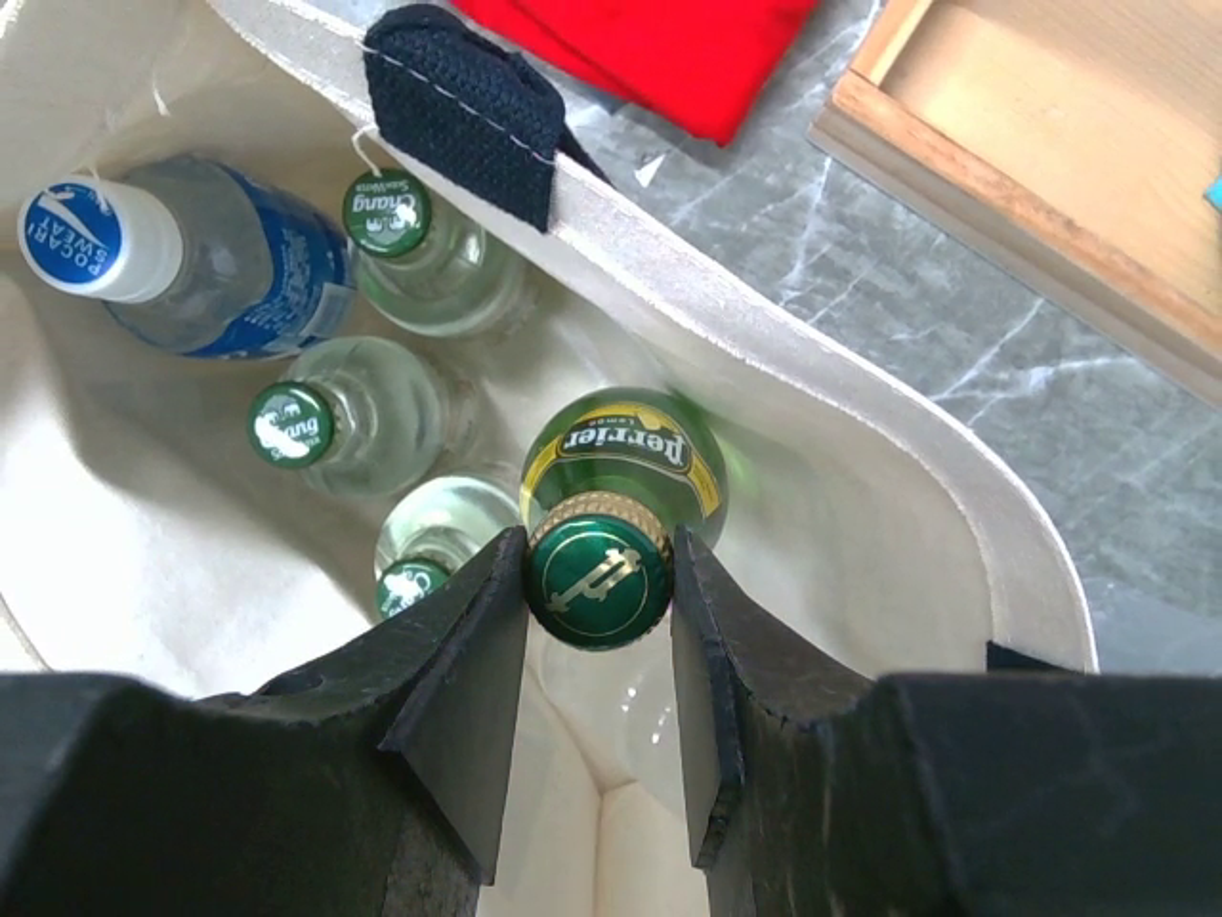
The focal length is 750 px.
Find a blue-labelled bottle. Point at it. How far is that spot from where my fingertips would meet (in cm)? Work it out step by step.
Where the fingertips would meet: at (599, 547), depth ≈ 14.9 cm
Blue-labelled bottle: at (210, 262), depth ≈ 21.5 cm
Ahead = object depth − fingertip depth = 21.5 − 14.9 = 6.6 cm
Right of the fingertips ≈ -11.5 cm
Down from the fingertips ≈ -7.4 cm
Total distance = √(ahead² + right² + down²) = √(6.6² + (-11.5)² + (-7.4)²) = 15.2 cm
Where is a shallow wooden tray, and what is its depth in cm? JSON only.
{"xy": [1051, 128], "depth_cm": 38.2}
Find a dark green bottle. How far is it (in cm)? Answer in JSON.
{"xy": [625, 467], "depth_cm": 18.8}
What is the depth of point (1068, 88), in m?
0.380
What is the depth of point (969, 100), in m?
0.380
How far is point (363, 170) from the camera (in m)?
0.231
